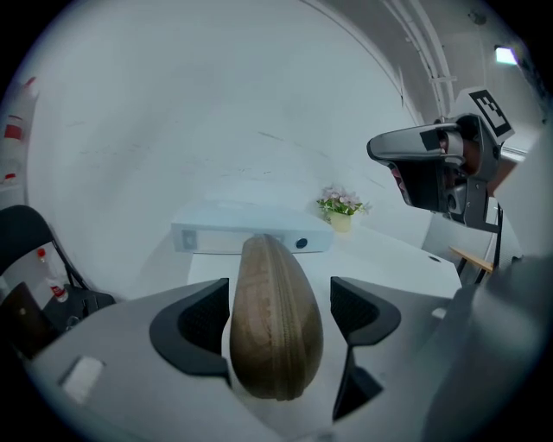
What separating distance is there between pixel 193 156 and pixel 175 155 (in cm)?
5.5

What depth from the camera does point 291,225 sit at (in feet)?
0.850

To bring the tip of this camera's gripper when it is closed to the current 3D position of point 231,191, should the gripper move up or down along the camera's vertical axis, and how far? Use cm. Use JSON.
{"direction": "up", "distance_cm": 14.6}

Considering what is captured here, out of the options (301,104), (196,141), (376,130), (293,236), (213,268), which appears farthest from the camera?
(376,130)

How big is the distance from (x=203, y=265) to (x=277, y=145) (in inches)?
16.91

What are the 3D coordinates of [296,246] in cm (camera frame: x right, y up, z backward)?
(3.8, -5.4, -25.7)

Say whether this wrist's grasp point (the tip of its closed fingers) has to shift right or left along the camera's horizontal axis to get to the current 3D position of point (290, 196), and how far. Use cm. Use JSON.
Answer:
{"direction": "right", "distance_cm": 4.2}

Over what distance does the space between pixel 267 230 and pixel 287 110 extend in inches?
18.14

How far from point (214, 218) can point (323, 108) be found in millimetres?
626

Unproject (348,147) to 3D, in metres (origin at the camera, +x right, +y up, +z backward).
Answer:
(0.362, 0.373, -0.572)

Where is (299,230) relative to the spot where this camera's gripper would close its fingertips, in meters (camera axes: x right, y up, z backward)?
(0.033, 0.033, -0.136)

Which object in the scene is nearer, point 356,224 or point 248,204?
point 248,204

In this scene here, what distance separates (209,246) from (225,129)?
358 mm

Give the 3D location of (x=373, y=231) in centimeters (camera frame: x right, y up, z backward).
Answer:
(58.7, -7.5, -69.5)

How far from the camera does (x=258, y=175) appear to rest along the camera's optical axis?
0.430m

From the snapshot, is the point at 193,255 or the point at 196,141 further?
the point at 196,141

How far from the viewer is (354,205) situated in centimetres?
48.8

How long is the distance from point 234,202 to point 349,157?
0.608 m

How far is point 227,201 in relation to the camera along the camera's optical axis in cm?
40.3

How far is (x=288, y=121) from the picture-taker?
0.412 meters

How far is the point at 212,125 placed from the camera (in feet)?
1.048

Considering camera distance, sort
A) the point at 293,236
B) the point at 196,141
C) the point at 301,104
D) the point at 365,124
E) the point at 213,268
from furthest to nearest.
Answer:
the point at 365,124
the point at 301,104
the point at 196,141
the point at 293,236
the point at 213,268

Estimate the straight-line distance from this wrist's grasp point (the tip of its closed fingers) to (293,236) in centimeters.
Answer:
13.8

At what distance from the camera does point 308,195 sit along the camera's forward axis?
0.542m

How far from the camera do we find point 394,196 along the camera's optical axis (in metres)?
0.914

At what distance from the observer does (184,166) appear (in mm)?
322

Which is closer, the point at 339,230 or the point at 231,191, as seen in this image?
the point at 231,191
